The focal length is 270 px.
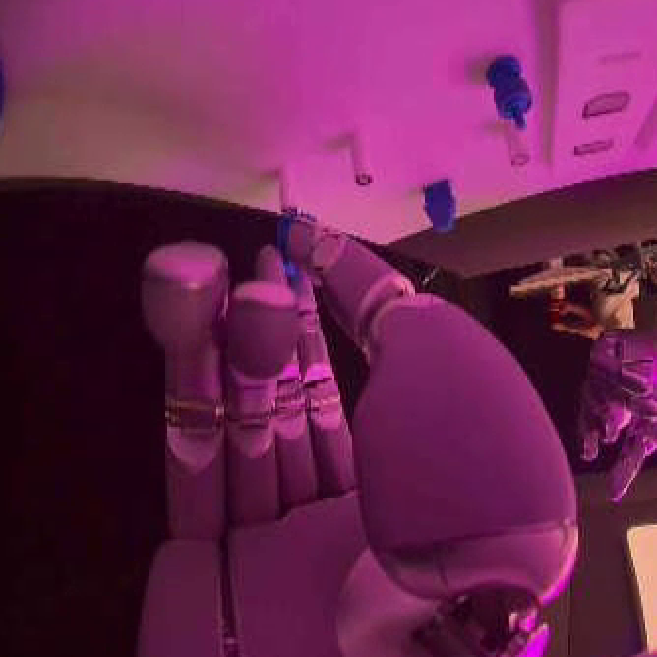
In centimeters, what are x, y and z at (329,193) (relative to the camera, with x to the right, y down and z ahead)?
(0.0, -6.8, 15.9)

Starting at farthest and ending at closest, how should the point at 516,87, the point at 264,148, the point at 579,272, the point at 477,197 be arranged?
the point at 579,272 > the point at 477,197 > the point at 264,148 > the point at 516,87

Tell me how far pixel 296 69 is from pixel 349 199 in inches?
3.96

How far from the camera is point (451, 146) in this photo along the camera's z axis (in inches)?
4.66

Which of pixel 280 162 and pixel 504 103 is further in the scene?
pixel 280 162

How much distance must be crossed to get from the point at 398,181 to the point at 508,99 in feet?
0.292

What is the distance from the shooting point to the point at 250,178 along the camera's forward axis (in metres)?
0.130

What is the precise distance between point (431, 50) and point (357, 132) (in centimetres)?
4.7

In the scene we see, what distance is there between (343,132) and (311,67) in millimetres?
36

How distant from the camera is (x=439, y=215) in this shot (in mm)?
158

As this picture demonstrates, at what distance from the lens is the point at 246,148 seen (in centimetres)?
10.8

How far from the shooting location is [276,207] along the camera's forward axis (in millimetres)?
164

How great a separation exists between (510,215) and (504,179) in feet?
0.275

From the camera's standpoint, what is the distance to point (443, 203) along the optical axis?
15.4 centimetres

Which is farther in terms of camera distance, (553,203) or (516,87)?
(553,203)

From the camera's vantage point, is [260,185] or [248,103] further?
[260,185]

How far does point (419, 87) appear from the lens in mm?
83

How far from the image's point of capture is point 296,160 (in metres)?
0.122

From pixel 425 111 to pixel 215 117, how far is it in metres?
0.086

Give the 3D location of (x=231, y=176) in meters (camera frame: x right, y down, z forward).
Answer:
(-0.051, -0.062, 0.124)

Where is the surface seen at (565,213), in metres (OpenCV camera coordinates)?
(0.246, -0.102, 0.198)

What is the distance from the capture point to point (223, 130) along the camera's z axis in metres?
0.094

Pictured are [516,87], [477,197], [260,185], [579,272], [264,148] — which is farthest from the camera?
[579,272]
